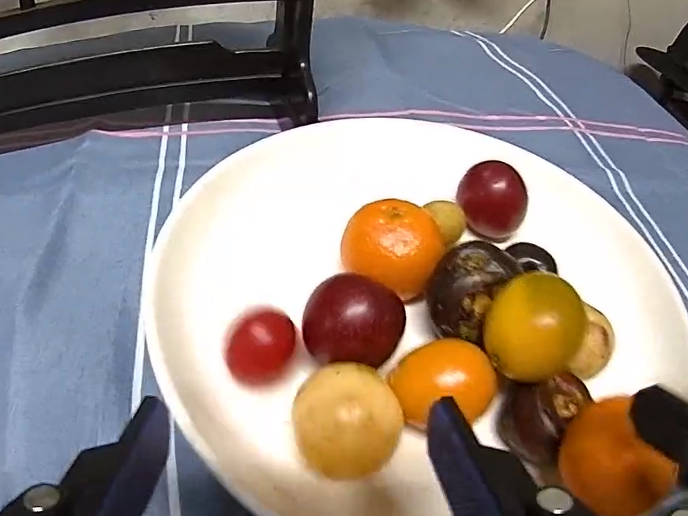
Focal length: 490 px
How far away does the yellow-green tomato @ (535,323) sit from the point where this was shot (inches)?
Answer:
Roughly 6 in
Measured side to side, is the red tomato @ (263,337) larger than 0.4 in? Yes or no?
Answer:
Yes
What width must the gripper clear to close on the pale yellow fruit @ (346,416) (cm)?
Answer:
Roughly 4 cm
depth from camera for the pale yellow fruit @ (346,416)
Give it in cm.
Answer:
Roughly 14 cm
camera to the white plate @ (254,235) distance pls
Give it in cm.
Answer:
Roughly 23 cm
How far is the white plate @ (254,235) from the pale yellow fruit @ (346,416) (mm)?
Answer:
Roughly 114 mm
